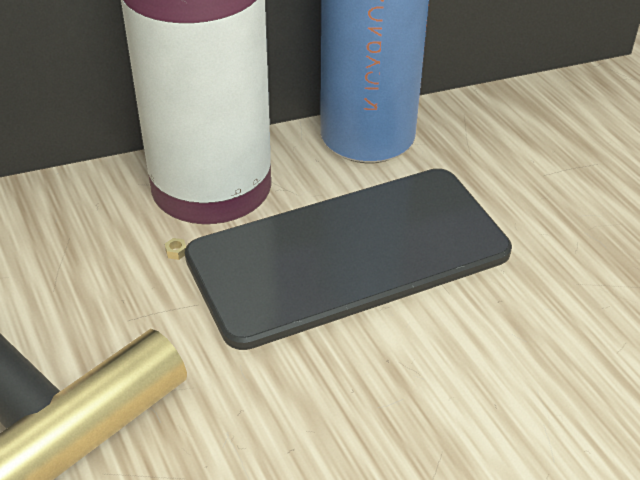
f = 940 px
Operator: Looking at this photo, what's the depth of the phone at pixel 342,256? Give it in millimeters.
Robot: about 448 millimetres
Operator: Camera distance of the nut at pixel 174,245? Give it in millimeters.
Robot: about 461 millimetres
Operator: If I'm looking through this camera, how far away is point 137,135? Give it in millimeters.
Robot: about 511 millimetres
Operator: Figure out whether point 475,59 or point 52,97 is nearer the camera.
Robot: point 52,97
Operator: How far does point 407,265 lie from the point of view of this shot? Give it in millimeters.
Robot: about 444 millimetres
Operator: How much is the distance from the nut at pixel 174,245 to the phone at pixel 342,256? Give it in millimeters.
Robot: about 83 millimetres
